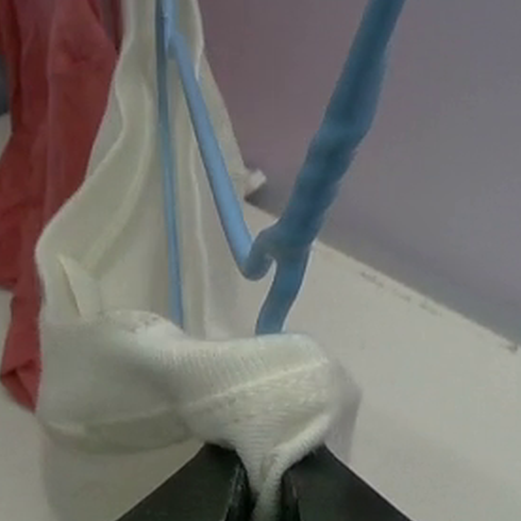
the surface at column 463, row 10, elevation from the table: 267 mm.
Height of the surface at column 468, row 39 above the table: 246 mm.
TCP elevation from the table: 395 mm.
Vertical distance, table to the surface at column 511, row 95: 214 mm.
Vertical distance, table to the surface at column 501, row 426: 0 mm.
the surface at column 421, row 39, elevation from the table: 232 mm.
